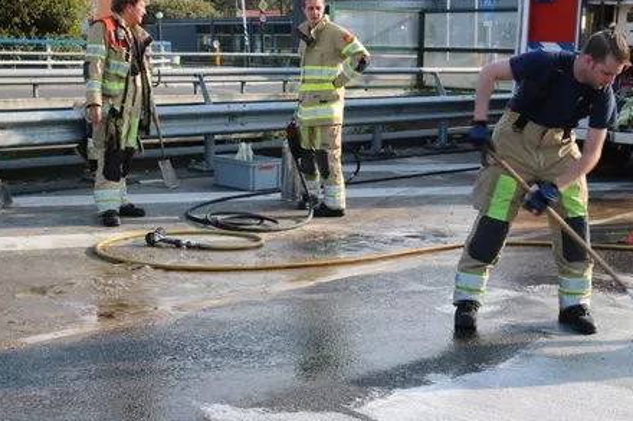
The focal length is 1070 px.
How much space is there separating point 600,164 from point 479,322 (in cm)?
793

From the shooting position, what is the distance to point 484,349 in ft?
17.8

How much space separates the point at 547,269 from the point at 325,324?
2.23 meters

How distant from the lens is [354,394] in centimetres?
469

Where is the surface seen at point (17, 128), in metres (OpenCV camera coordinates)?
(-2.67, -0.73, 9.61)

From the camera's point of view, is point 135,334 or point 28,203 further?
point 28,203

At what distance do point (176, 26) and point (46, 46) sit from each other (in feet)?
71.7

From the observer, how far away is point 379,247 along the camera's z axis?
8.05m

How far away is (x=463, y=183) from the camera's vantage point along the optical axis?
37.9ft

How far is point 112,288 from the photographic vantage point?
6.56 m

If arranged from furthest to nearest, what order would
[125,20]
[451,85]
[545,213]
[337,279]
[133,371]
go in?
[451,85] > [125,20] > [337,279] > [545,213] > [133,371]

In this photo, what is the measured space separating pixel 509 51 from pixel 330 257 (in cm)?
1053

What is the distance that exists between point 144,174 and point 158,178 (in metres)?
0.35

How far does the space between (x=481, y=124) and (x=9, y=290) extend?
298 cm

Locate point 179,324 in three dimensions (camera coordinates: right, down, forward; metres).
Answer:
(-0.75, 0.62, 5.80)

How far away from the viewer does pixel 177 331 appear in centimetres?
565

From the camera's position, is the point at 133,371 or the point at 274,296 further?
the point at 274,296

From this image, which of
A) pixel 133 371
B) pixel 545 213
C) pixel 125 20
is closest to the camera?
pixel 133 371

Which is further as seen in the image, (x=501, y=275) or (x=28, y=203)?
(x=28, y=203)

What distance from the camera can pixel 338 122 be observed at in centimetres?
917

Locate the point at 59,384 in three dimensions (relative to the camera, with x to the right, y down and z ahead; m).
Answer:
(-1.14, 0.78, 4.73)

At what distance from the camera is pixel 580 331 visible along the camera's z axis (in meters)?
5.79

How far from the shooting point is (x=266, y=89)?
2677 cm
